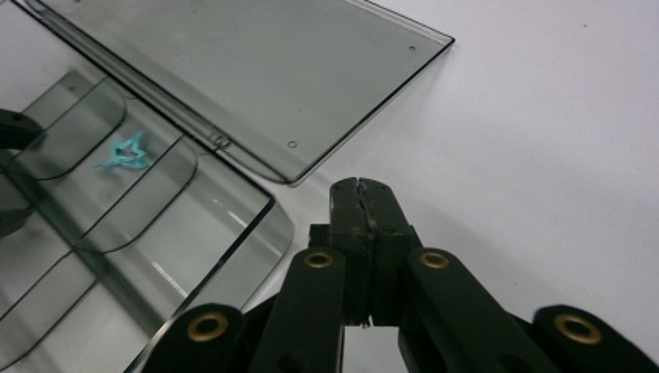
1. Estimate how far from the lens the spot at pixel (x=418, y=24) is. I need it in mm. Answer in a sentence.
The spot at pixel (x=418, y=24) lies at roughly 183 mm from the camera.
2. For this image, determine the depth of the spot at pixel (x=611, y=64). I need it in mm. Answer in a sentence.
The z-distance from the camera to the spot at pixel (x=611, y=64) is 158 mm.
3. Roughly how far is the spot at pixel (x=151, y=277) from the spot at pixel (x=611, y=64) in the actual scene? I need it in mm. Answer in a sentence.
The straight-line distance between the spot at pixel (x=151, y=277) and the spot at pixel (x=611, y=64) is 233 mm.
